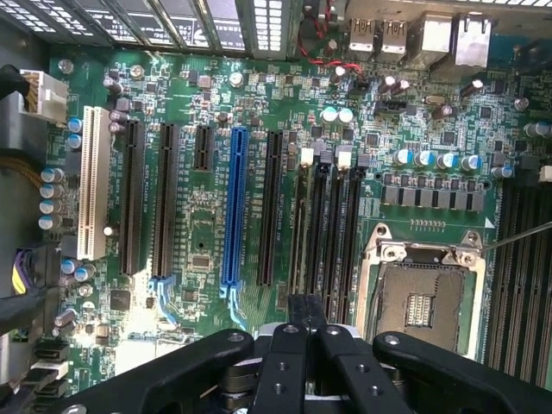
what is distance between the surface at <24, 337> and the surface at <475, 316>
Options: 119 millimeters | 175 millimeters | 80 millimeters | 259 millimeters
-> 259 millimeters
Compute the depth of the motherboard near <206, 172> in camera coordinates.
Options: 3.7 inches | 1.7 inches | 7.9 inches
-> 7.9 inches
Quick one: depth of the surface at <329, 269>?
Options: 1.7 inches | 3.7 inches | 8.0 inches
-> 8.0 inches
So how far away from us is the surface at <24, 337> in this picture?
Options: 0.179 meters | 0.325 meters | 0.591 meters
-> 0.179 meters
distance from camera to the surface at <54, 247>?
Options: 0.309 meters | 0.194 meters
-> 0.194 meters
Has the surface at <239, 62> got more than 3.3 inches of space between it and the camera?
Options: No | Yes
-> Yes
